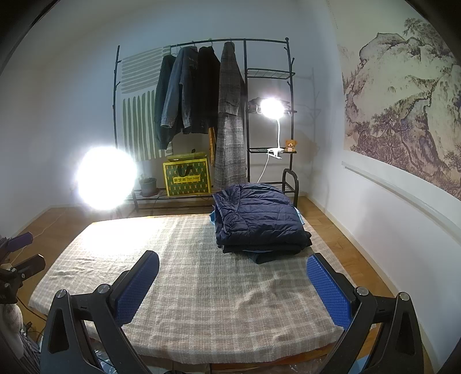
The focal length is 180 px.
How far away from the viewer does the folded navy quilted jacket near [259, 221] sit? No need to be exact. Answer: About 58 centimeters from the camera.
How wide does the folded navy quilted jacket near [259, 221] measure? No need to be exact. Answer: Something like 30 centimeters.
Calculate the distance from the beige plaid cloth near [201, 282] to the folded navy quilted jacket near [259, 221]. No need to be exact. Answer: About 27 centimeters.
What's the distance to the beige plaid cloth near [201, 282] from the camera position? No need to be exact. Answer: The camera is 48 centimeters from the beige plaid cloth near [201, 282].
